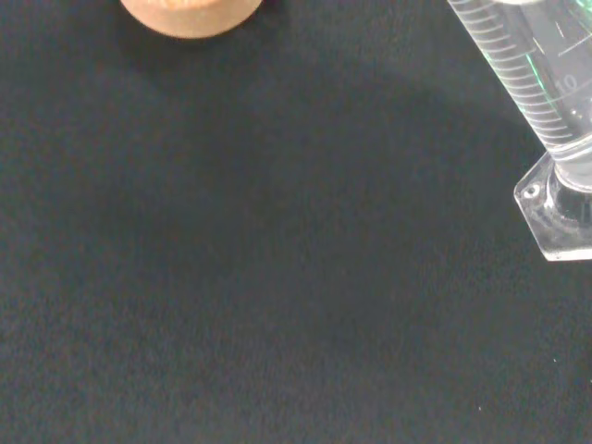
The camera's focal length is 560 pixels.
Along the camera's viewing axis, point <53, 294> is 25.1cm out.
The estimated depth of point <143, 197> from the camera is 25.7cm.
Point <31, 290> and point <143, 197> are 6.3cm apart.
